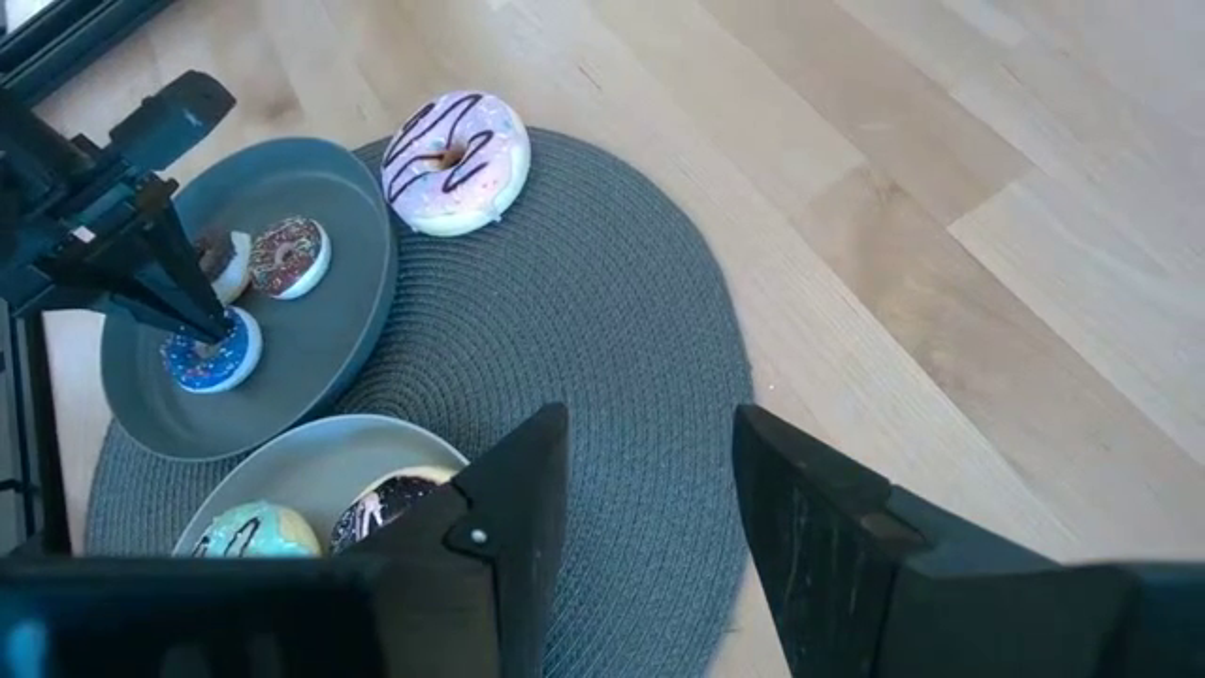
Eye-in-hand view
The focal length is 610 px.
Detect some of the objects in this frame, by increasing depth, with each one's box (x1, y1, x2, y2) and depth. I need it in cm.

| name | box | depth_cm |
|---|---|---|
| dark chocolate donut | [329, 467, 442, 554] | 25.4 |
| mint green donut | [192, 501, 322, 557] | 25.8 |
| gray round placemat | [87, 130, 751, 676] | 29.8 |
| light gray bowl | [173, 414, 469, 556] | 30.2 |
| pink donut | [382, 90, 531, 235] | 31.3 |
| light gray bowl | [102, 137, 397, 461] | 33.4 |
| brown sprinkled donut | [250, 217, 331, 299] | 34.0 |

